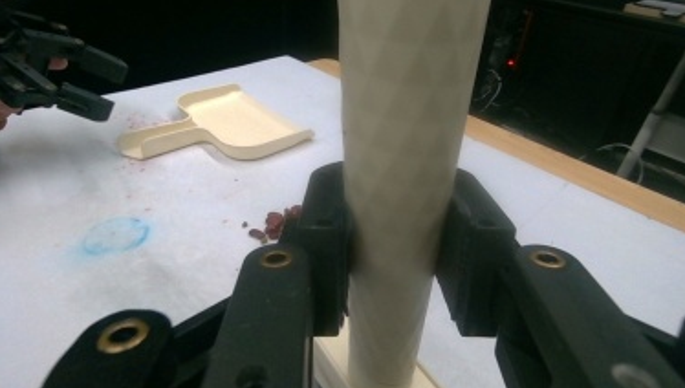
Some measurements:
How far off is the brush handle @ (409, 149) from whoever took this picture, in cm? 7.1
Depth reading at point (26, 282), in cm? 29.0
Distance from the brush handle @ (409, 149) to point (248, 249), in cm? 27.5
What distance separates point (464, 50) from the camera, in cm? 6.2
Camera-to-point (248, 249) range, in cm? 32.6
the depth at point (306, 149), in cm? 45.8
